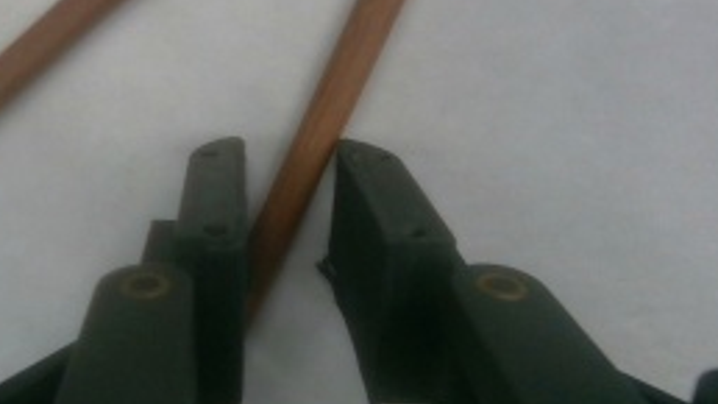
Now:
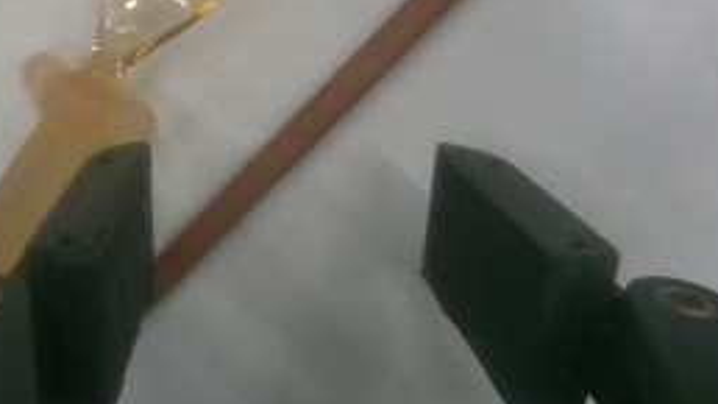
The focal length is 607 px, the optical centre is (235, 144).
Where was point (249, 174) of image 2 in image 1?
[45, 11]
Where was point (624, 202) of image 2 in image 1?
[458, 52]
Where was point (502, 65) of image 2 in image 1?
out of view
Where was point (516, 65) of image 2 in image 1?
out of view
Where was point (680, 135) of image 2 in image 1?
out of view
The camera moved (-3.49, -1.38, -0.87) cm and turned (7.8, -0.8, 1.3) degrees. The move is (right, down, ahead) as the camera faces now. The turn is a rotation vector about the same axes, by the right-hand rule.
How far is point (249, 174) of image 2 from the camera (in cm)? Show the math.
In image 1: (45, 11)
Lens distortion: small
With the camera's turn undone = (45, 11) rotated by (-7.8, 0.8, -1.3) degrees = (56, 100)
Shift in x = 56 - 249 = -193 px
Pixels from centre = 56 - 235 = -179 px
Depth = (focal length · move right - pixels from centre · move ahead) / shift = (607 · (-3.49) - (-179) · (-0.87)) / (-193) = (-2118.43 - 155.73) / (-193) = -2274.16 / (-193) = 11.8 cm
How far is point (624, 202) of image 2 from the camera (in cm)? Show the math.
In image 1: (458, 52)
Lens distortion: small
With the camera's turn undone = (458, 52) rotated by (-7.8, 0.8, -1.3) degrees = (464, 130)
Shift in x = 464 - 624 = -160 px
Pixels from centre = 464 - 235 = 229 px
Depth = (focal length · move right - pixels from centre · move ahead) / shift = (607 · (-3.49) - 229 · (-0.87)) / (-160) = (-2118.43 - (-199.23)) / (-160) = -1919.2 / (-160) = 12.0 cm
